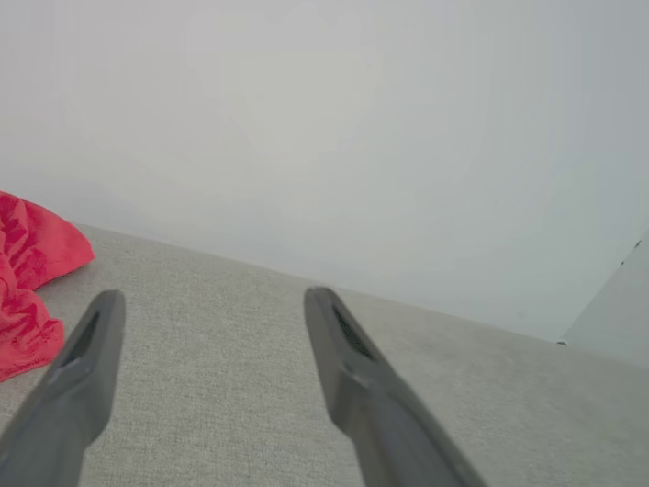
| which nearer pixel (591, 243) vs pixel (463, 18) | pixel (463, 18) |
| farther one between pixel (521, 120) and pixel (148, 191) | pixel (521, 120) |
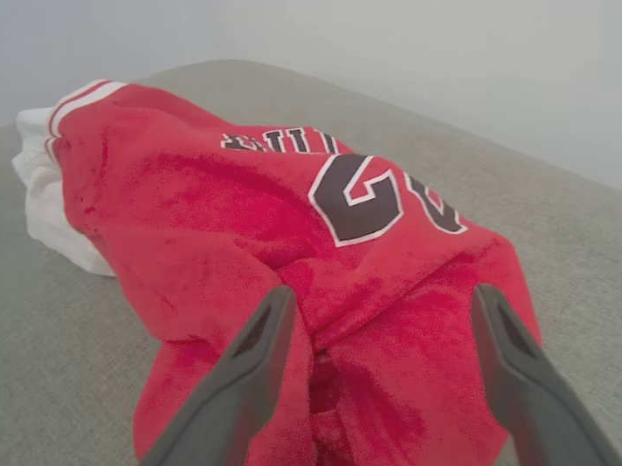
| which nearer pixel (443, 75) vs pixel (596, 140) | pixel (596, 140) |
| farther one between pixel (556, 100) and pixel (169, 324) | pixel (556, 100) |
